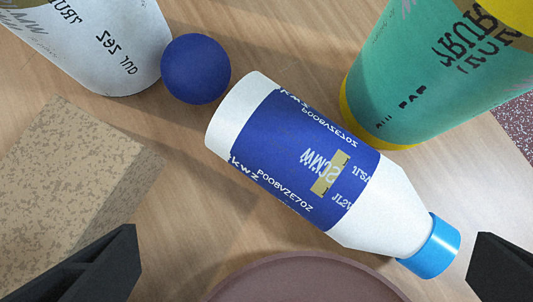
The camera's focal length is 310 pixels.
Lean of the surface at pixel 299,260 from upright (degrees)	47 deg
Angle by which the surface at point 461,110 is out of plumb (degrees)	0 deg
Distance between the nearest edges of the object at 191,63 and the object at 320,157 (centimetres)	1.4 centimeters
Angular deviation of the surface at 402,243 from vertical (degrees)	49 deg
